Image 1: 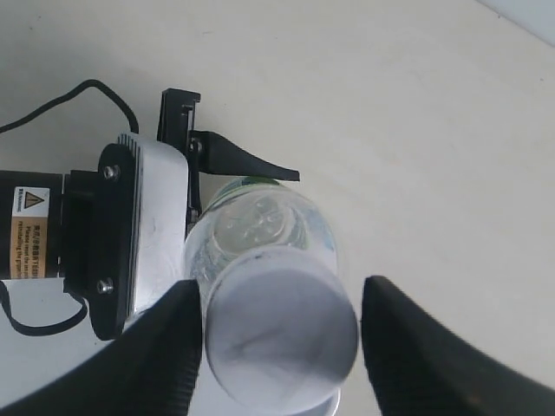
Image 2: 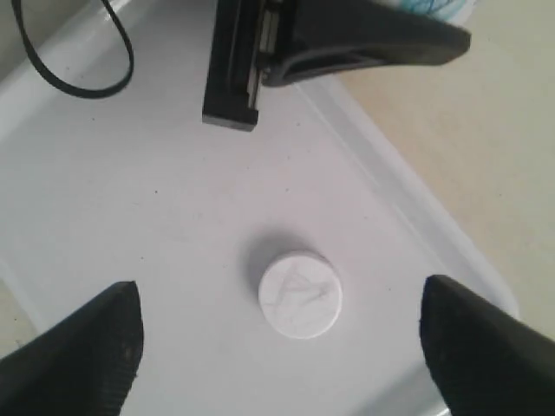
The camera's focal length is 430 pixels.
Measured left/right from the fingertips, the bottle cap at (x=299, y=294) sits 0.01 meters right.
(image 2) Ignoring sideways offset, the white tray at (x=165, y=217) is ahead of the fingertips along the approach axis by 0.10 meters.
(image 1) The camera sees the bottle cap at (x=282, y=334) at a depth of 0.10 meters.
